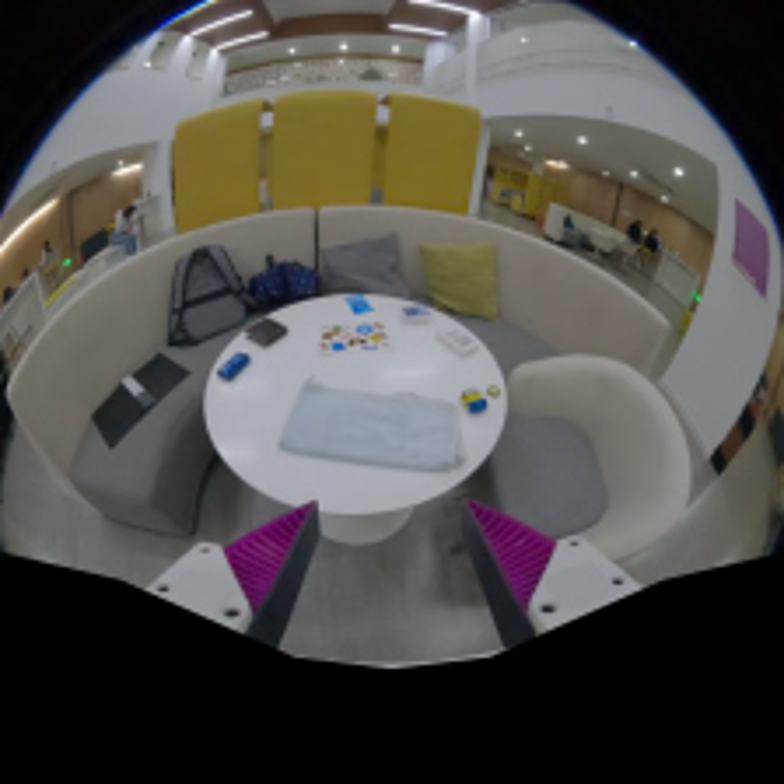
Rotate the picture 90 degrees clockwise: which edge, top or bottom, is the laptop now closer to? top
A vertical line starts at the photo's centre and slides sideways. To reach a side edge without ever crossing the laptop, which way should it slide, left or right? right
